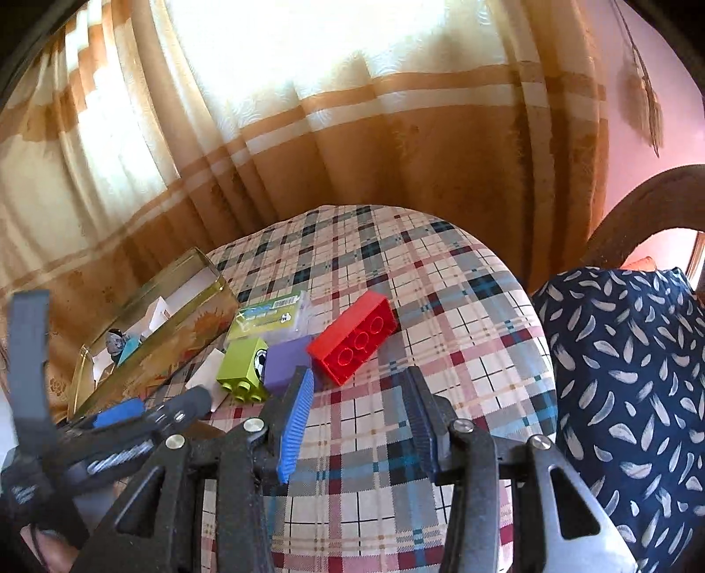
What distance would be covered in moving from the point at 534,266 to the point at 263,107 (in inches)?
23.37

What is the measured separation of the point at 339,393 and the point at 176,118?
2.329ft

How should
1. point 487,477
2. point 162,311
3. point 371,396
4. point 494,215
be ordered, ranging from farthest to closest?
point 494,215 > point 162,311 > point 371,396 > point 487,477

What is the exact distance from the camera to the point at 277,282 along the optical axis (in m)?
0.313

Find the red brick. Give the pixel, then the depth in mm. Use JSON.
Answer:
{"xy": [353, 344], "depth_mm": 177}

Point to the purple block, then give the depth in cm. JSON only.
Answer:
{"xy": [287, 364], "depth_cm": 18.4}

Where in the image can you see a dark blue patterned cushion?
[630,375]

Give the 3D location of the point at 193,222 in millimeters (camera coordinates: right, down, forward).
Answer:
(-491, -246, 689)

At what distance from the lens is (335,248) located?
31.9cm

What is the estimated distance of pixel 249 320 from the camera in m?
0.227

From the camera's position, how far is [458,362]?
15.6 cm

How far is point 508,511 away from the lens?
0.079 meters

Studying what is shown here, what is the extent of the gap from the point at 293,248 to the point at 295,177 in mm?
254

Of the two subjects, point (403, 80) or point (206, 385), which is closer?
point (206, 385)

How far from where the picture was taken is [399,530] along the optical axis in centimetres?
9.4

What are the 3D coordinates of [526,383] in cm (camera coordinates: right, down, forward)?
(9.7, 4.5, 12.7)

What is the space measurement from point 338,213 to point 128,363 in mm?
340

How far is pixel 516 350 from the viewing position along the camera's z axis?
5.69 inches

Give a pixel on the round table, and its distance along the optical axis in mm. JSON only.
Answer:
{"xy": [397, 273], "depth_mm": 244}

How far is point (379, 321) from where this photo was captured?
0.615 feet

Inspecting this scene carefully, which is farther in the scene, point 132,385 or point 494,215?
point 494,215
